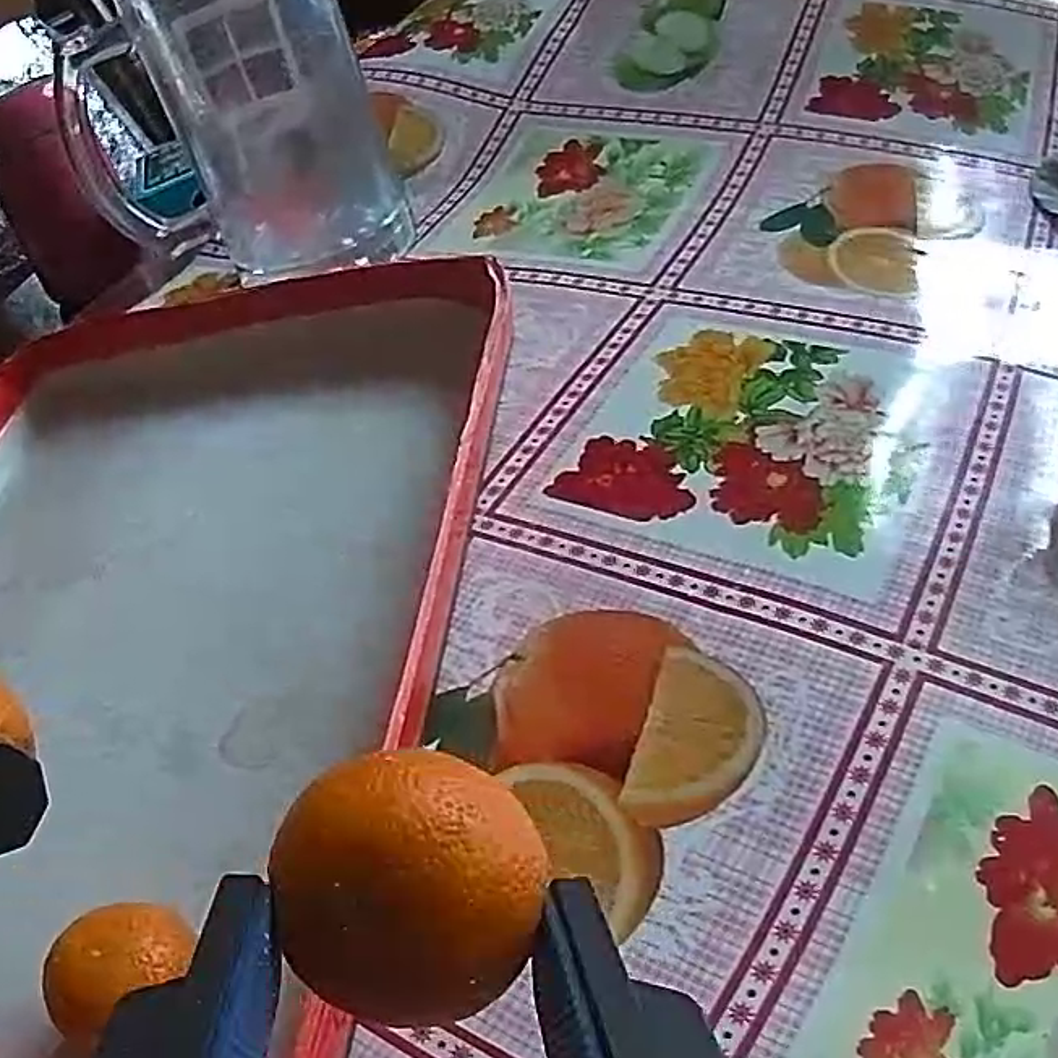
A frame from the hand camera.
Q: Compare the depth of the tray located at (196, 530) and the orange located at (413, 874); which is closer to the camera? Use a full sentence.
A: Measured from the camera, the closer of the tray located at (196, 530) and the orange located at (413, 874) is the orange.
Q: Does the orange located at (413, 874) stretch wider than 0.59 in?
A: yes
